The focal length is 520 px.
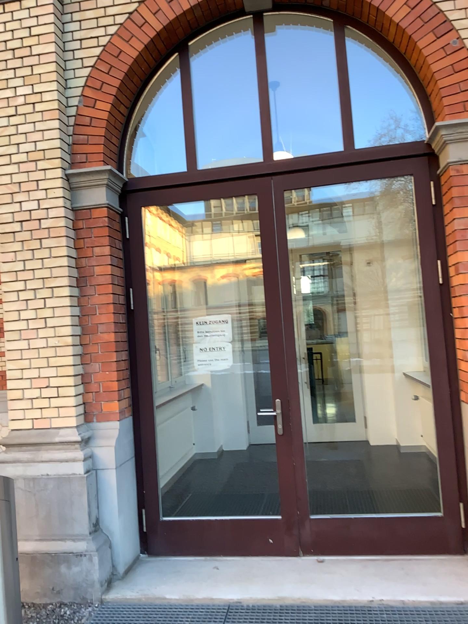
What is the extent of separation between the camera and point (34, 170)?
12.2 ft

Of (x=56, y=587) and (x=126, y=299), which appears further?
(x=126, y=299)

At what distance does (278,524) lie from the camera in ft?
12.1

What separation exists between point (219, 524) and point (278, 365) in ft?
4.03

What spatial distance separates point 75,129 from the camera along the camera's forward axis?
147 inches

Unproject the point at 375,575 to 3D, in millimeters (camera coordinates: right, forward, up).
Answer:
(919, 3334, -1743)

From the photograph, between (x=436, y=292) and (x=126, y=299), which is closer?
(x=436, y=292)

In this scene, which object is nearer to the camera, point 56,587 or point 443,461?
point 56,587

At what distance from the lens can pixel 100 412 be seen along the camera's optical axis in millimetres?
3666

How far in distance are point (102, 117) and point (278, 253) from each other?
5.36 ft

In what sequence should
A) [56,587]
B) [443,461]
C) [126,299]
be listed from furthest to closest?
[126,299], [443,461], [56,587]

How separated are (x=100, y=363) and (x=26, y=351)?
0.51 m

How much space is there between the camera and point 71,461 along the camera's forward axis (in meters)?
3.50

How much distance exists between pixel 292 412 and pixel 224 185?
1.73m

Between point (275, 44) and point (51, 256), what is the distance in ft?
8.48

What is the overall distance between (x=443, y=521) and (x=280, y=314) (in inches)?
70.4

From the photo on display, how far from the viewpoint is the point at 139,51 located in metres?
3.80

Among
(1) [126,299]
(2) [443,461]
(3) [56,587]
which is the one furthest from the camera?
(1) [126,299]

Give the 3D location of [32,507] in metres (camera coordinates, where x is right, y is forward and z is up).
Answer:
(-1.32, 3.38, -1.32)

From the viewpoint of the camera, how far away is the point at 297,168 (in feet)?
12.3

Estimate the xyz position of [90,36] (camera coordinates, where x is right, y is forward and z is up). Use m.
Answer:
(-1.05, 3.79, 1.97)

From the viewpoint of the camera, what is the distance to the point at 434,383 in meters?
3.51

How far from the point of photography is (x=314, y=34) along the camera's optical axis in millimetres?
4184
